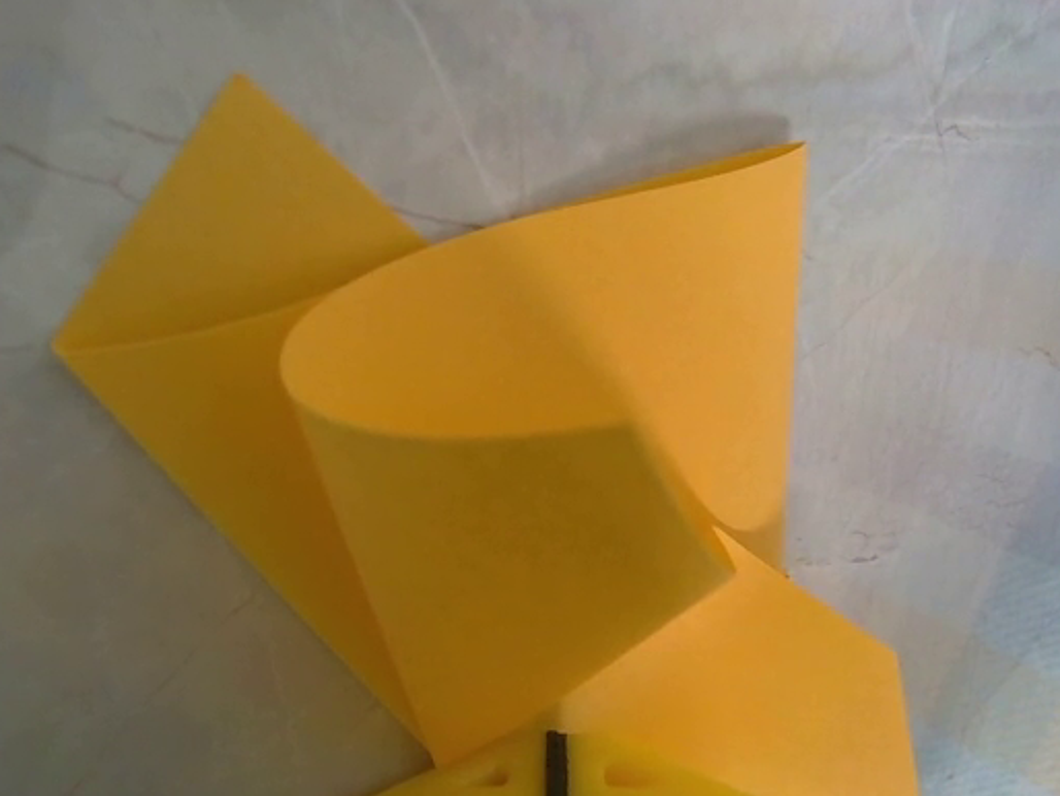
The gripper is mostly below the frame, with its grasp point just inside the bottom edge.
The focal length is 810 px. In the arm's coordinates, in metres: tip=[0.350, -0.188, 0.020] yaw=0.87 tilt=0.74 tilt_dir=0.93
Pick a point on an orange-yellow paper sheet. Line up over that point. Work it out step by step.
Orange-yellow paper sheet: pixel (495, 448)
Where the gripper would land: (540, 764)
Gap right in the image ≈ -0.008 m
Gap up in the image ≈ 0.044 m
Image right, in the arm's axes = (cos(yaw), sin(yaw)) = (cos(0.87), sin(0.87)) = (0.645, 0.764)
Image up, in the arm's axes = (-sin(yaw), cos(yaw)) = (-0.764, 0.645)
Move = gap right × image right + gap up × image up = -0.008 × (0.645, 0.764) + 0.044 × (-0.764, 0.645) = (-0.039, 0.022) m
Target = tip + move = (0.350, -0.188) + (-0.039, 0.022) = (0.311, -0.166) m
Distance to move = √((-0.039)² + 0.022²) = 0.045 m
Lined up already (within 0.02 m)? 0.045 ≥ 0.02, so no
